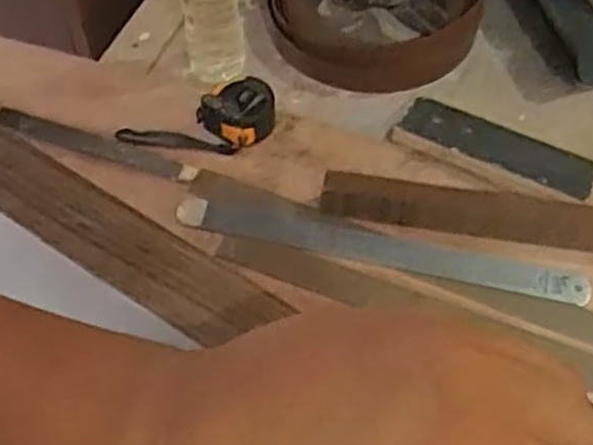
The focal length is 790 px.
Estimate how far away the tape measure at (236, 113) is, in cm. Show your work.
Edges: (196, 113), (276, 113)
Actual size ≈ 7.2 cm
Apparent size = 276 − 196 = 80 px
Depth = focal length × actual size / apparent size = 790 × 7.2 / 80 = 71.1 cm
